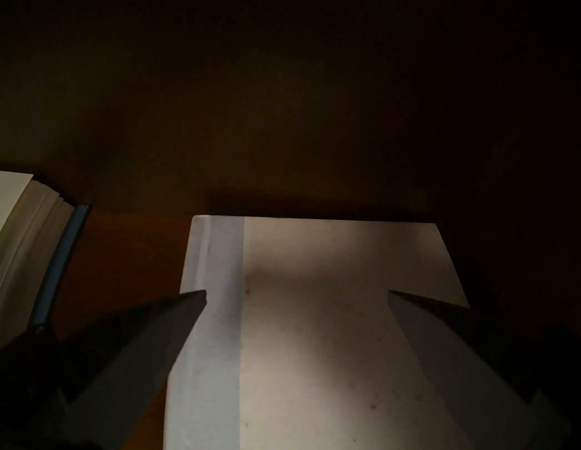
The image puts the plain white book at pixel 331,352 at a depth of 15 centimeters.
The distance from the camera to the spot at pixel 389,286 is 18 centimeters.
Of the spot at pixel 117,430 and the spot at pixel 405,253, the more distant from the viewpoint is the spot at pixel 405,253.
